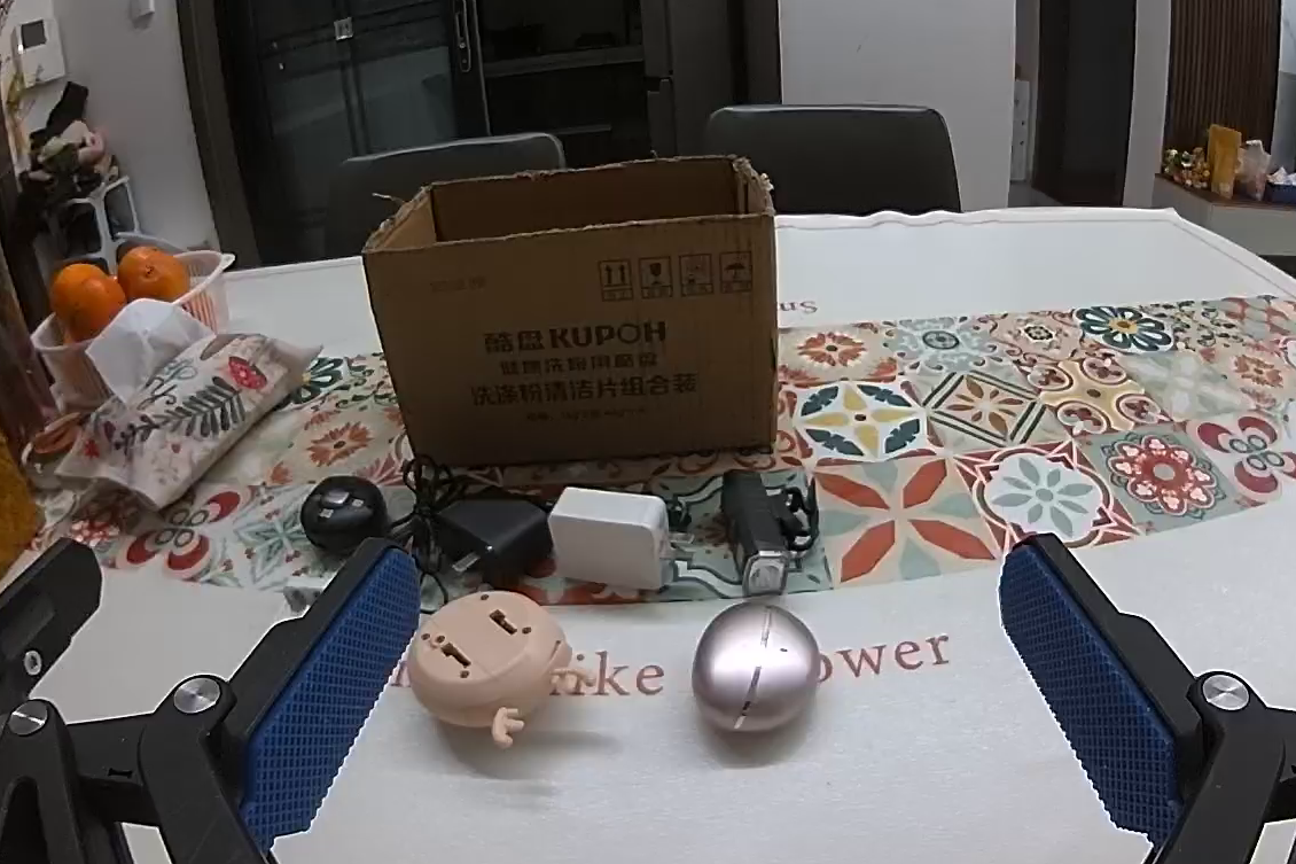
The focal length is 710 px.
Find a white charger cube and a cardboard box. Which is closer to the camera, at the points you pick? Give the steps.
White charger cube: pixel (610, 535), depth ≈ 32.0 cm
Cardboard box: pixel (596, 312), depth ≈ 37.9 cm
Comparison: 32.0 < 37.9
Closer: white charger cube
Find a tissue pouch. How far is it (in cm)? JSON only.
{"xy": [157, 442], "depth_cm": 37.2}
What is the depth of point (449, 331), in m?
0.379
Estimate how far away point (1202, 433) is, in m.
0.400
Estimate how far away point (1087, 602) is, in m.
0.082
